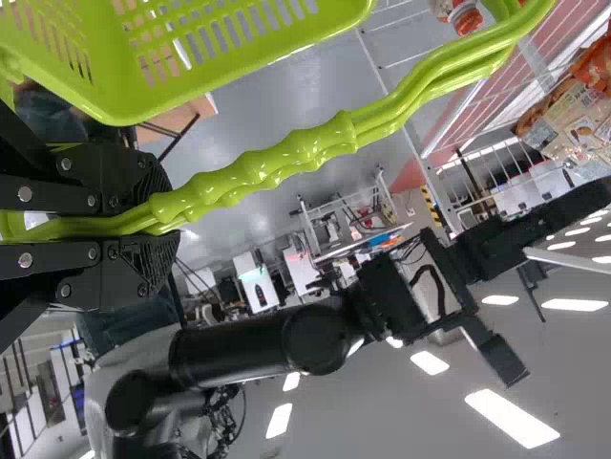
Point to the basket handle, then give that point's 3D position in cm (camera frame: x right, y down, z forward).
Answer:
(259, 171), at (-2.0, -2.4, 16.3)

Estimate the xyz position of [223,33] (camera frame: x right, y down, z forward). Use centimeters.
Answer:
(-6.9, -16.3, 31.8)

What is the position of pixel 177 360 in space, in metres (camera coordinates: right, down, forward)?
(-0.147, 0.155, 0.431)

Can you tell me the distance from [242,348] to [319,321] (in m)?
0.091

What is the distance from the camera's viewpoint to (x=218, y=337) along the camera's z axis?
16.79 inches

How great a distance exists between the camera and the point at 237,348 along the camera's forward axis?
1.351ft

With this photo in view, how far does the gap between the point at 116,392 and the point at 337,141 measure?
442 mm

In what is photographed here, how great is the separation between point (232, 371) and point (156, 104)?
285mm

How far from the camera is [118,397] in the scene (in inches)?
17.49

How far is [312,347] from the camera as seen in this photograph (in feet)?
1.280

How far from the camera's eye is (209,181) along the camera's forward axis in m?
0.165

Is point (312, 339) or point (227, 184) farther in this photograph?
point (312, 339)

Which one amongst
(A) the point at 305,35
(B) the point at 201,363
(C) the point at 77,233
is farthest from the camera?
(B) the point at 201,363

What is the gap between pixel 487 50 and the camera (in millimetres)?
158

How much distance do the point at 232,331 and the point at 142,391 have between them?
13.4cm

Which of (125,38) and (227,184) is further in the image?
(125,38)

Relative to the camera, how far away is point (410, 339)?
39.3 cm

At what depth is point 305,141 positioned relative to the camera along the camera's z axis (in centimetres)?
16.0
